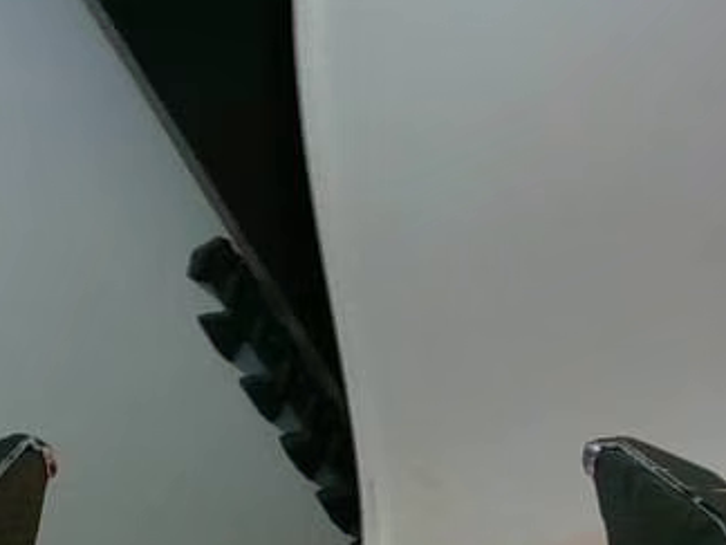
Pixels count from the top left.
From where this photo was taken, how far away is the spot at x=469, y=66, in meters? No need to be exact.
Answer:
Close to 0.44 m.
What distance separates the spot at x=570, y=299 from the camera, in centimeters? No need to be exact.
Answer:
I'd estimate 44 cm.
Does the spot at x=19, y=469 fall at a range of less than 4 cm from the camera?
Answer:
Nope
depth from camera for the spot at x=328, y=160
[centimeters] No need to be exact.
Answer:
Roughly 47 cm from the viewpoint.
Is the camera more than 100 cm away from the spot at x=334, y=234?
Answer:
Nope
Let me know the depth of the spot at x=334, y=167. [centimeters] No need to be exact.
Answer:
I'd estimate 47 cm.
